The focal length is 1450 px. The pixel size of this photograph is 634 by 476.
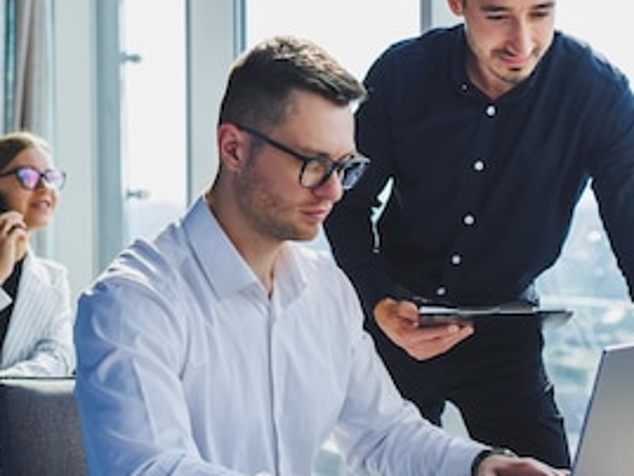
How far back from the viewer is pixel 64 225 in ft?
18.8

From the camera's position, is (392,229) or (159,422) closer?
(159,422)

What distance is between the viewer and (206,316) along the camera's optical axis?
2.03m

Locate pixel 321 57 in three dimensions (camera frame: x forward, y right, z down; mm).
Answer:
(2049, 7, -255)

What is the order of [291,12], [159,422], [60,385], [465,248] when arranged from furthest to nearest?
1. [291,12]
2. [465,248]
3. [60,385]
4. [159,422]

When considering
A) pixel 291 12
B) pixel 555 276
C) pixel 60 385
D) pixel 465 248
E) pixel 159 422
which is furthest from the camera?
pixel 291 12

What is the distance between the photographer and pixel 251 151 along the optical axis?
6.68 ft

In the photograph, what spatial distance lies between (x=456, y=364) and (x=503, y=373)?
0.29 feet

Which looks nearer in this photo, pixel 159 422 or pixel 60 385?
pixel 159 422

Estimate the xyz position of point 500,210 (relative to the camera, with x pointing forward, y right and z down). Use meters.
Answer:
(2.62, 0.33, -0.05)

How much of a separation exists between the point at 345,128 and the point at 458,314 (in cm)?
37

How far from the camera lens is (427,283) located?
2.72 meters

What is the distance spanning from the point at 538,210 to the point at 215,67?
219 cm

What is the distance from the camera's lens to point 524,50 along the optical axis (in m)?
2.33

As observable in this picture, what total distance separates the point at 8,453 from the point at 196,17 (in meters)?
2.75

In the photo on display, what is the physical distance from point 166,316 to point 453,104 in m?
0.89

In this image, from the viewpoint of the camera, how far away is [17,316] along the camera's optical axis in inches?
139

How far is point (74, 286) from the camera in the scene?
5.71m

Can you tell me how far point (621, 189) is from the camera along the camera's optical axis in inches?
97.3

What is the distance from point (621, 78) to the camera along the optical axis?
8.27 feet

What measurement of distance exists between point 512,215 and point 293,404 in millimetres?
686

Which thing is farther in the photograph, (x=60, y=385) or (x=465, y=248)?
(x=465, y=248)

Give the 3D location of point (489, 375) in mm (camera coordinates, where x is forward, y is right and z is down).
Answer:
(2659, 316, 253)
